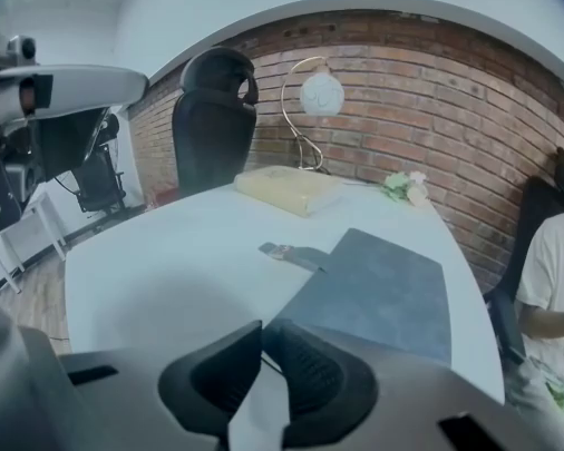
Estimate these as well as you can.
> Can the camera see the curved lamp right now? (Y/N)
Y.
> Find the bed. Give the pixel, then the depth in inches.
Not in frame.
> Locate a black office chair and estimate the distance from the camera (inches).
(212, 120), 15 in
